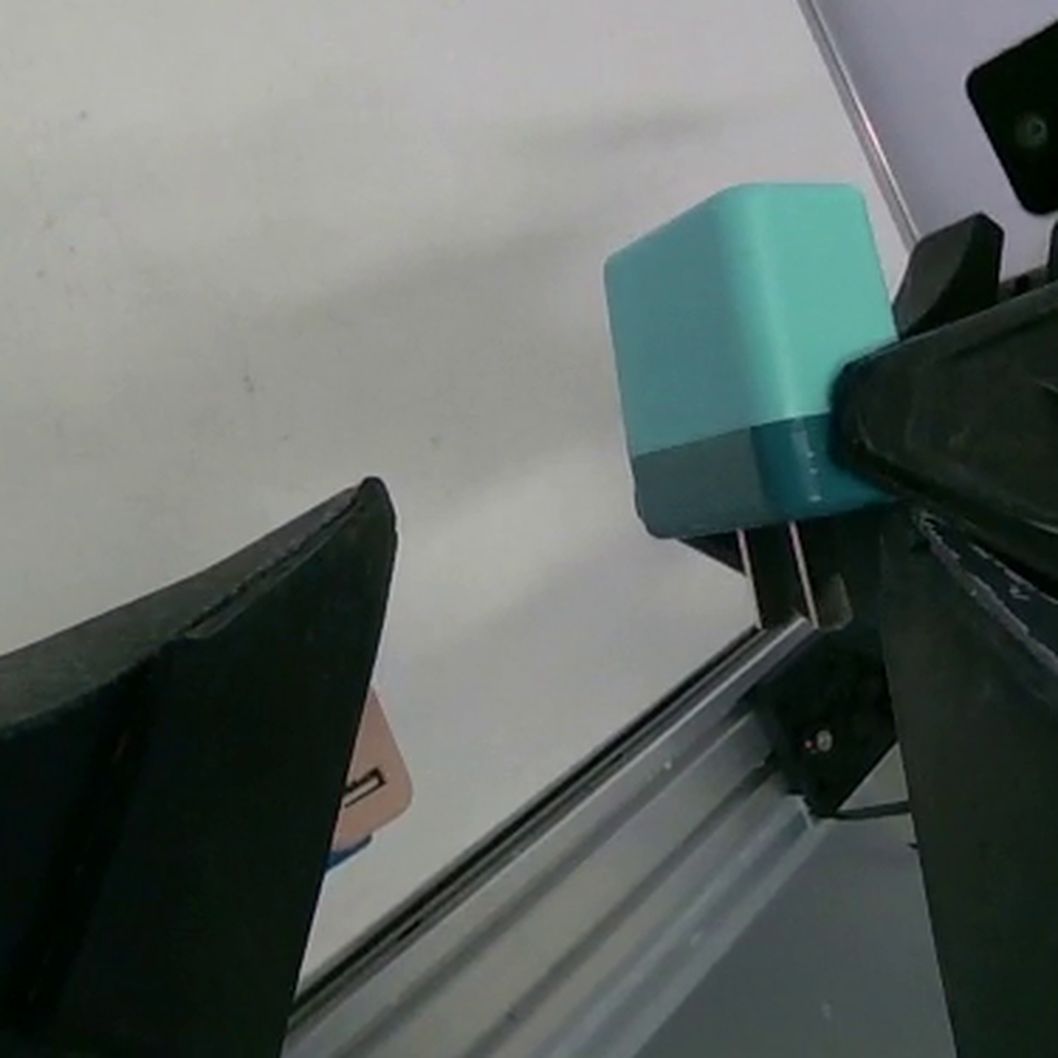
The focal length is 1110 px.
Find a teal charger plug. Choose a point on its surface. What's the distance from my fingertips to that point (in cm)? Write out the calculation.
Where the fingertips would meet: at (634, 519), depth ≈ 14.9 cm
Teal charger plug: at (749, 297), depth ≈ 14.4 cm
Ahead = object depth − fingertip depth = 14.4 − 14.9 = -0.5 cm
Right of the fingertips ≈ 1.5 cm
Down from the fingertips ≈ -2.9 cm
Straight-line distance = √(ahead² + right² + down²) = √((-0.5)² + 1.5² + (-2.9)²) = 3.3 cm
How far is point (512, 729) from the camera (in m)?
0.415
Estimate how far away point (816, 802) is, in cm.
49.8
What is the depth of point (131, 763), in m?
0.080
